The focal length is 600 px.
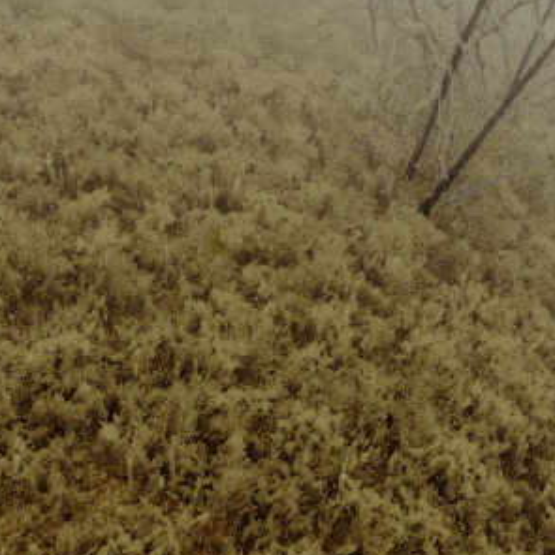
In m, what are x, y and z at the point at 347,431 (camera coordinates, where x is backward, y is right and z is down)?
(-5.79, 0.66, 1.34)

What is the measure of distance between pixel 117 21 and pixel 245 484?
30.9 ft

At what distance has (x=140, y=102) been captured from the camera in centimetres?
894

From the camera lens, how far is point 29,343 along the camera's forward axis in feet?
18.6

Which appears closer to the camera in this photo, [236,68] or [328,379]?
[328,379]

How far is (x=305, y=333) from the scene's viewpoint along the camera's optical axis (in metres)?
6.86

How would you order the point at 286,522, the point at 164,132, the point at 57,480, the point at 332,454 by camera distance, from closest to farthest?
the point at 57,480 < the point at 286,522 < the point at 332,454 < the point at 164,132

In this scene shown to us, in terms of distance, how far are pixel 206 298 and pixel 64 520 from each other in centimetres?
254

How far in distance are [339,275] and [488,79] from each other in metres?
9.33

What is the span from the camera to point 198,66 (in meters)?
10.9

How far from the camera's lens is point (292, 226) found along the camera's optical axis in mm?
7620

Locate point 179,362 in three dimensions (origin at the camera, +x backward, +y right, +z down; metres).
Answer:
(-5.93, -0.87, 0.72)

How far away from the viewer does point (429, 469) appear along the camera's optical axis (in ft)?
18.8

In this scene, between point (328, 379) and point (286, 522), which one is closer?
point (286, 522)

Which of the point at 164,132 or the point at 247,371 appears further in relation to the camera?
the point at 164,132

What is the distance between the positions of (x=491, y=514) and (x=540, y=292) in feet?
10.8

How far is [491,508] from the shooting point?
554 centimetres

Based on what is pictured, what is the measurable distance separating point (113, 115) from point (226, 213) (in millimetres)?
1974

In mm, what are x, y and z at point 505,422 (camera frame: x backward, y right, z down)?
(-5914, 2194, 1347)

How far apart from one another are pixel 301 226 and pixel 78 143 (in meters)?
3.03

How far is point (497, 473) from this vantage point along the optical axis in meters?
5.62

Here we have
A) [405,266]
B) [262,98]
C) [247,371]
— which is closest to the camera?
[247,371]

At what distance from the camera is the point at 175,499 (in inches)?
199
